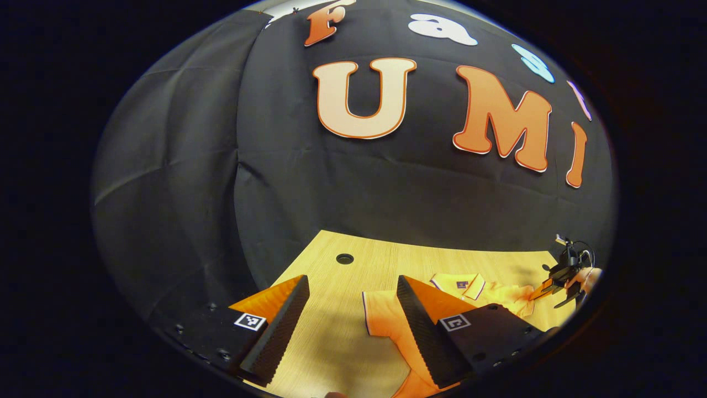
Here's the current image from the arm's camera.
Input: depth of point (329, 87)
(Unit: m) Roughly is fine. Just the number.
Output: 0.47
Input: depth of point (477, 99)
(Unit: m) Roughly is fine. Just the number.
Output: 0.32
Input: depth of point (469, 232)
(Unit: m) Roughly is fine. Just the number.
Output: 0.53
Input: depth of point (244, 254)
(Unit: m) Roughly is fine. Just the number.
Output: 0.64
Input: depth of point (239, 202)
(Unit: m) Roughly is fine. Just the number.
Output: 0.58
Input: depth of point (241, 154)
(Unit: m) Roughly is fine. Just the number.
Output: 0.52
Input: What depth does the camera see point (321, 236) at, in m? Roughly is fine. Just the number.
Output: 0.67
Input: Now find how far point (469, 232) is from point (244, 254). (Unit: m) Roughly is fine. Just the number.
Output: 0.91
